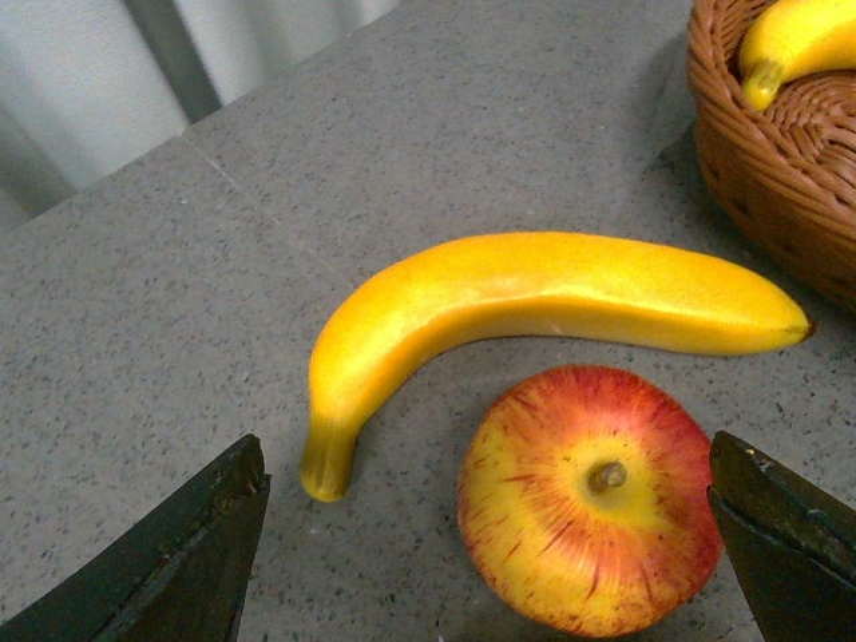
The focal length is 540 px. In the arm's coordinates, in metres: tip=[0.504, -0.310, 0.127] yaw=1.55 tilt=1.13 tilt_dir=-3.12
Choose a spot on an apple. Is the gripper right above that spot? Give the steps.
Apple: pixel (589, 502)
Where the gripper would land: (479, 485)
Error right in the picture ≈ 0.026 m
Error up in the picture ≈ -0.004 m
Picture right, in the arm's axes = (cos(yaw), sin(yaw)) = (cos(1.55), sin(1.55)) = (0.021, 1.000)
Picture up, in the arm's axes = (-sin(yaw), cos(yaw)) = (-1.000, 0.021)
Move = error right · picture right + error up · picture up = 0.026 · (0.021, 1.000) + (-0.004) · (-1.000, 0.021) = (0.005, 0.026) m
Goal = tip + move = (0.504, -0.310) + (0.005, 0.026) = (0.509, -0.284) m
Distance to move = √(0.005² + 0.026²) = 0.026 m
Lined up (within 0.02 m)? 0.026 ≥ 0.02, so no
